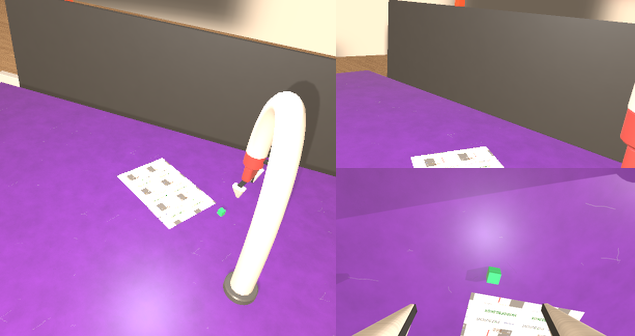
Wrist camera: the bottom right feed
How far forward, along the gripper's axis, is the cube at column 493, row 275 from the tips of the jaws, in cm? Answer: 10.4
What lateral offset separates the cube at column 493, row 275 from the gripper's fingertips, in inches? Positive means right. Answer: 0.7
